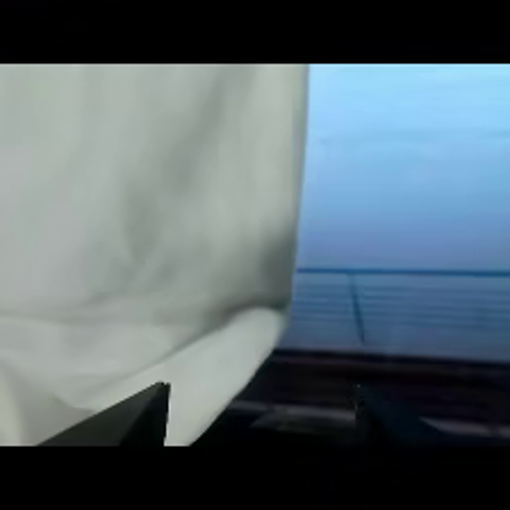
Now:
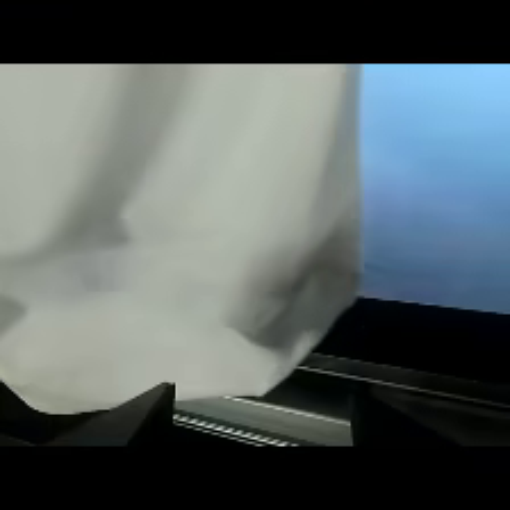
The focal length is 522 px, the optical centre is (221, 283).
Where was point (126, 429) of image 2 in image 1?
on the gripper
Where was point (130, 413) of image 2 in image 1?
on the gripper
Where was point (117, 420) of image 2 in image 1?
on the gripper
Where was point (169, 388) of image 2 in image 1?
on the gripper
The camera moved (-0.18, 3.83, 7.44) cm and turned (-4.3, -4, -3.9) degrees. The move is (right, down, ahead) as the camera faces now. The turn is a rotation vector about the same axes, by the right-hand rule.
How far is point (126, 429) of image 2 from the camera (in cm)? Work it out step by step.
In image 1: it moves with the camera, so can't triangulate
Depth ≈ 12.3 cm
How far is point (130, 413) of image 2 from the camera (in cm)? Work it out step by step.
In image 1: it moves with the camera, so can't triangulate
Depth ≈ 13.4 cm
